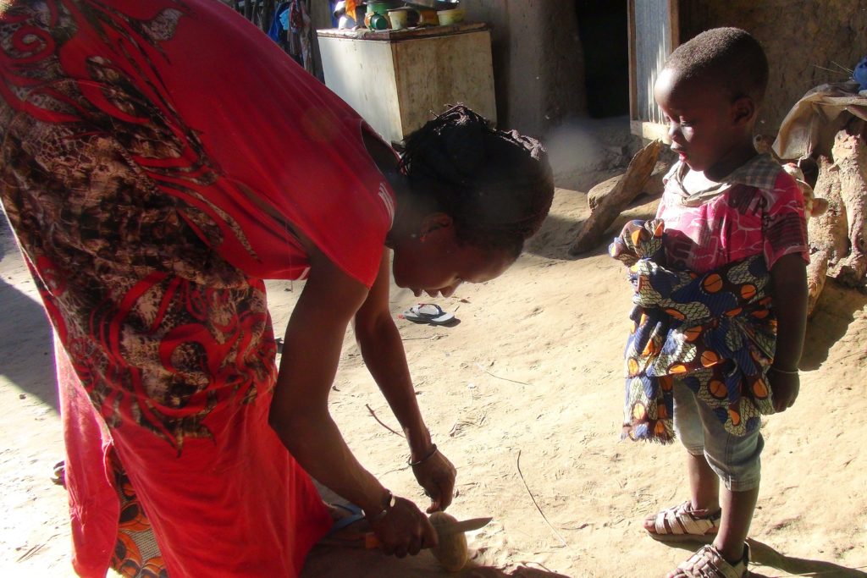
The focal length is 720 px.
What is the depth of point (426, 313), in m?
4.371
